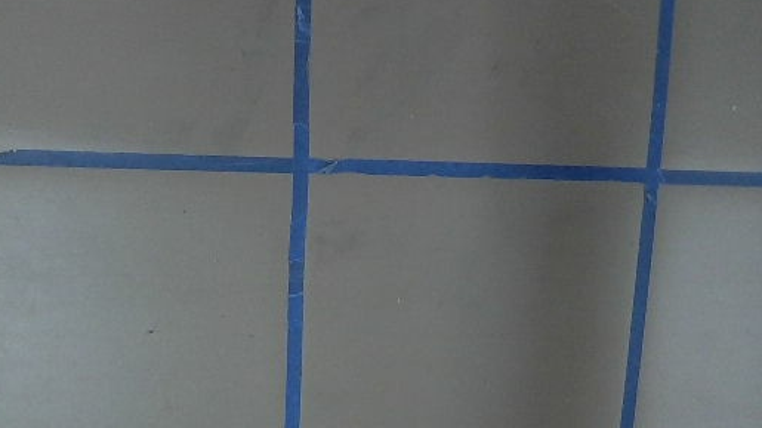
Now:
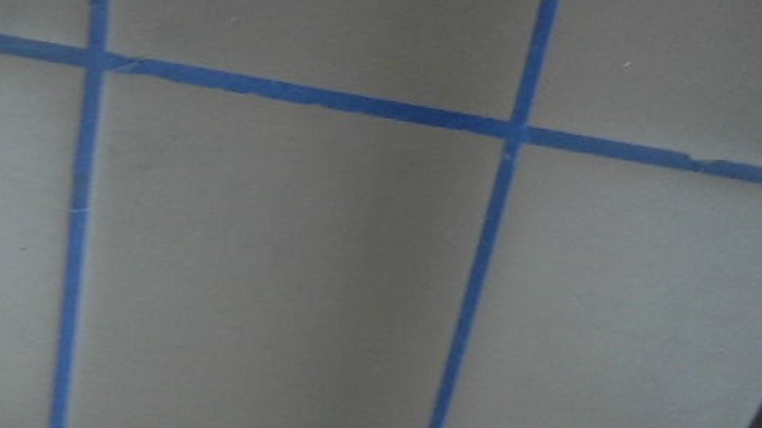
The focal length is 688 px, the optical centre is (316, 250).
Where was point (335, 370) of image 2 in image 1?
[528, 408]
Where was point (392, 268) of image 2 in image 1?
[566, 307]
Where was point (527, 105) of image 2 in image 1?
[659, 153]
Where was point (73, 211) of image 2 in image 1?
[290, 296]
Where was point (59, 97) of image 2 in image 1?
[274, 201]
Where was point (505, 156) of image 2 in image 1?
[647, 197]
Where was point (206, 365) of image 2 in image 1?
[414, 419]
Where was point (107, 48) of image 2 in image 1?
[310, 155]
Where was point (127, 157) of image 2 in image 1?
[334, 243]
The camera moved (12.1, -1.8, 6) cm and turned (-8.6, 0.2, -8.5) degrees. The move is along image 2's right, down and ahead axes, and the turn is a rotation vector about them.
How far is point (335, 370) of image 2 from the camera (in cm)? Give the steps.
Same point in image 1: (528, 408)
Lens distortion: small
With the camera's turn undone = (528, 408) rotated by (8.6, -0.2, 8.5) degrees = (503, 331)
Parallax in x = 503 − 335 = 168 px
Pixels from centre = 503 − 316 = 187 px
Depth = (focal length × move right − pixels from centre × move ahead) / parallax = (688 × 12.1 − 187 × 6) / 168 = (8324.8 − 1122) / 168 = 7202.8 / 168 = 42.9 cm
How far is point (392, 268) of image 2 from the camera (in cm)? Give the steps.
Same point in image 1: (566, 307)
Lens distortion: small
With the camera's turn undone = (566, 307) rotated by (8.6, -0.2, 8.5) degrees = (559, 240)
Parallax in x = 559 − 392 = 167 px
Pixels from centre = 559 − 316 = 243 px
Depth = (focal length × move right − pixels from centre × move ahead) / parallax = (688 × 12.1 − 243 × 6) / 167 = (8324.8 − 1458) / 167 = 6866.8 / 167 = 41.1 cm
